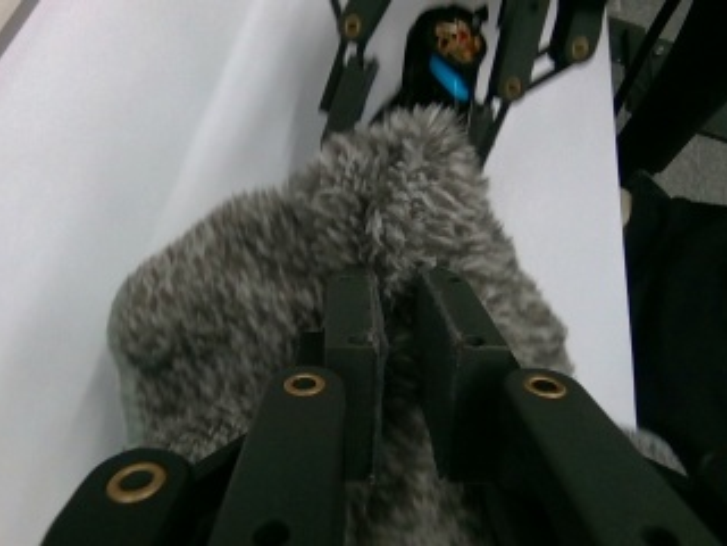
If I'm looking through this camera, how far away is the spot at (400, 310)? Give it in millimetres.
~105 millimetres
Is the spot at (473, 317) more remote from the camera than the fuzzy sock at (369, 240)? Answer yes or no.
no
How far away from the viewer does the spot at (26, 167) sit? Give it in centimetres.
~19 centimetres
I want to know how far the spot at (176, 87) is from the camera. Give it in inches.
~8 inches
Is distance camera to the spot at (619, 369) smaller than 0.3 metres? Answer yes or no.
yes
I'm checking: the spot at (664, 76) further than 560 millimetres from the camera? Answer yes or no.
no
